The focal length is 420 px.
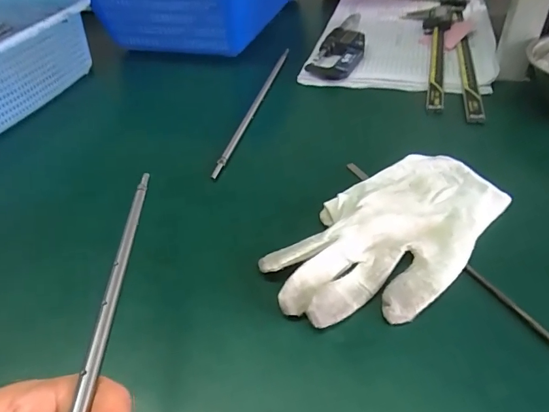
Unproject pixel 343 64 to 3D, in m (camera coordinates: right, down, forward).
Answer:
(0.080, -0.165, 0.488)

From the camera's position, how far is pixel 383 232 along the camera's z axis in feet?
0.951

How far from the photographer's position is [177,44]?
1.841ft

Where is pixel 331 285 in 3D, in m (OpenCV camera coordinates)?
(0.036, 0.050, 0.262)

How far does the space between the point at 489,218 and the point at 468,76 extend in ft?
0.729

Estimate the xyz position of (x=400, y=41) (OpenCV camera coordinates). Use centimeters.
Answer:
(16.5, -21.6, 55.0)

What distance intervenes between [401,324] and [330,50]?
38.3 cm

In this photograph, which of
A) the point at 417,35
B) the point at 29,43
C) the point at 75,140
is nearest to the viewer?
the point at 29,43

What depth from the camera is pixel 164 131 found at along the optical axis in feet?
1.949

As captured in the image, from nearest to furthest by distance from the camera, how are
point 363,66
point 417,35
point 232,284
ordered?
point 232,284
point 363,66
point 417,35

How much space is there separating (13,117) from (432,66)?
1.548 ft

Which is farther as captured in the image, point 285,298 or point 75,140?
point 75,140

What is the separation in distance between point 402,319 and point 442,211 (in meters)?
0.094

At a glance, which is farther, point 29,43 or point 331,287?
point 29,43

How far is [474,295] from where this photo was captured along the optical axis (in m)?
0.261

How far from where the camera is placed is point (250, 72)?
527 millimetres

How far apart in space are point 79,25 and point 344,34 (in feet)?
1.057

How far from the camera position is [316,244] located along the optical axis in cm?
28.6

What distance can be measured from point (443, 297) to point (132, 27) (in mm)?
503

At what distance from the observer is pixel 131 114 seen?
58.8 cm

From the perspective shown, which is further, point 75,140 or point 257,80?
point 75,140

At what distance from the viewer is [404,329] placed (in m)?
0.248

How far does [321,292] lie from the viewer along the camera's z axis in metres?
0.257
